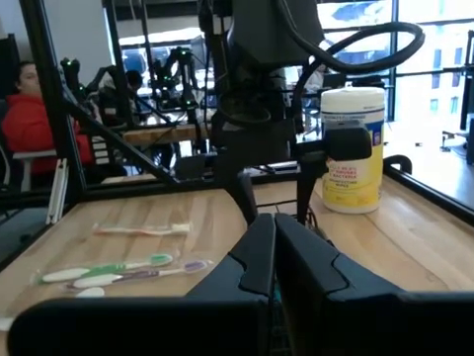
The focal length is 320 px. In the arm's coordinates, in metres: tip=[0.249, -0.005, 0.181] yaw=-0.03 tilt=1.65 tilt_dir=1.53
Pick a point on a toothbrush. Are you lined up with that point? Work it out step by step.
Toothbrush: at (158, 260)
Going straight down, the gripper lands: below the picture
Gap right in the picture ~ -0.162 m
Gap up in the picture ~ 0.316 m
Picture right, in the arm's axes = (cos(yaw), sin(yaw)) = (cos(-0.03), sin(-0.03)) = (1.000, -0.030)
Picture up, in the arm's axes = (-sin(yaw), cos(yaw)) = (0.030, 1.000)
Move = gap right * picture right + gap up * picture up = -0.162 * (1.000, -0.030) + 0.316 * (0.030, 1.000) = (-0.153, 0.321) m
New position = tip + move = (0.249, -0.005) + (-0.153, 0.321) = (0.096, 0.316) m
Length of the move = sqrt((-0.153)**2 + 0.321**2) = 0.356 m
Lined up (within 0.02 m)? 0.356 >= 0.02, so no
